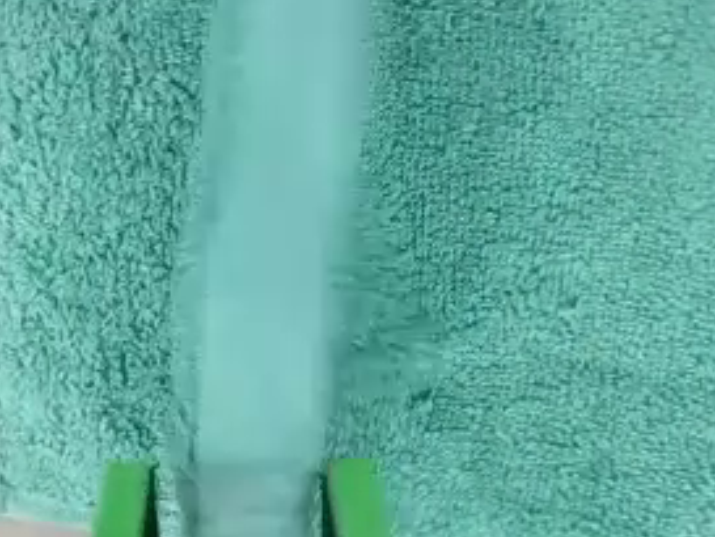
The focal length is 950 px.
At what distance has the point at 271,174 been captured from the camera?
0.556 ft

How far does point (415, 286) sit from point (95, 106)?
0.226ft

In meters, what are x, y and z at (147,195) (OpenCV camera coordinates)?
(-0.039, -0.014, 0.176)

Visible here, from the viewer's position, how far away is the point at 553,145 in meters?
0.172

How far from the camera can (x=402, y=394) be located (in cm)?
18.6

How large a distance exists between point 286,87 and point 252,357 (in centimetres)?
5.1

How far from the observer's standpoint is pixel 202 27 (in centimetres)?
16.6

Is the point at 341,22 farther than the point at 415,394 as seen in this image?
No

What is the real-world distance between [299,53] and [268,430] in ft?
0.234

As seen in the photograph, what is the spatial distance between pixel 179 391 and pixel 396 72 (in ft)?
0.251

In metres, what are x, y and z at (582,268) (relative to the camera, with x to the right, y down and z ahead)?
(0.043, 0.000, 0.179)

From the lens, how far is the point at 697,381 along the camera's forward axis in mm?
189

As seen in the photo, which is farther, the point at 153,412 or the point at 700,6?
the point at 153,412

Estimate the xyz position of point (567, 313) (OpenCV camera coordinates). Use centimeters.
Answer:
(4.1, 0.9, 18.2)

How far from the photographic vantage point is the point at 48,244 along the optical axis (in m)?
0.179

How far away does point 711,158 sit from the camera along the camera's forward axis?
0.174 meters

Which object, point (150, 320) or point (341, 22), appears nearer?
point (341, 22)

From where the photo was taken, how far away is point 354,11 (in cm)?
16.2

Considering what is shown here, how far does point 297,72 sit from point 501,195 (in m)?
0.044

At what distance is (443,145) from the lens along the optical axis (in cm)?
17.2

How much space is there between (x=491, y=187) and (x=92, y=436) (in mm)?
97
